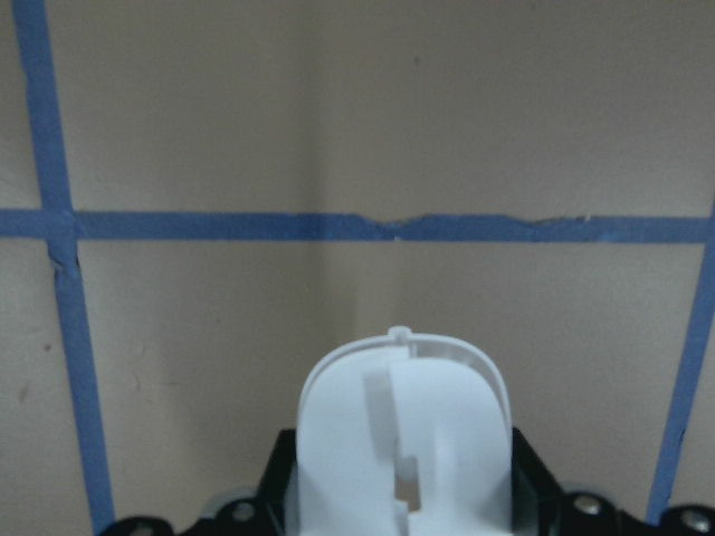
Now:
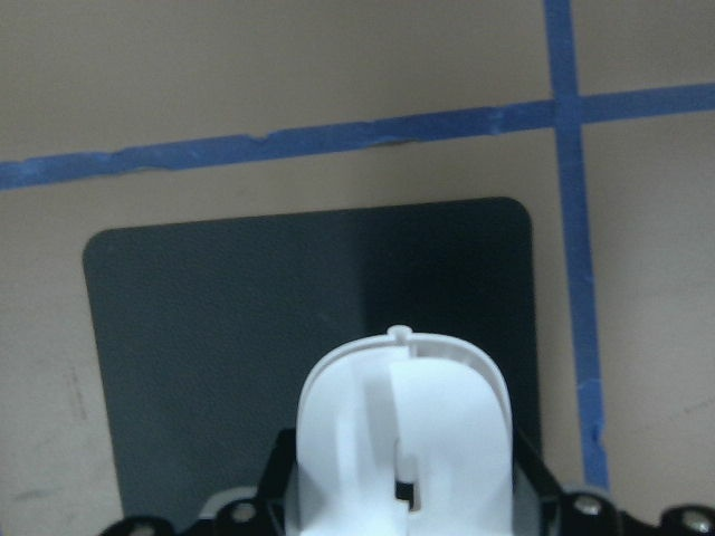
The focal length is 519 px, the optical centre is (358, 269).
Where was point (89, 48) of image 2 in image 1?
out of view
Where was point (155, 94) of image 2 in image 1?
out of view
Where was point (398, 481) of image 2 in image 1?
moved
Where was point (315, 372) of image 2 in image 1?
moved
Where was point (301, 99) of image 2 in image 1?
out of view
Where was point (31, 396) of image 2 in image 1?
out of view
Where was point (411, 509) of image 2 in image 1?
moved
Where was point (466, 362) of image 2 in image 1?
moved
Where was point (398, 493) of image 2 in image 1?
moved
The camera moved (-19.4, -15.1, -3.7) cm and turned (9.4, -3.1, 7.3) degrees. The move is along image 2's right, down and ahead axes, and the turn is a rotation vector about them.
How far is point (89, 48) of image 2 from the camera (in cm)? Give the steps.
In image 1: out of view, so can't triangulate
Depth ≈ 18.1 cm
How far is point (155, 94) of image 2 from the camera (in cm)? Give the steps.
In image 1: out of view, so can't triangulate
Depth ≈ 18.4 cm
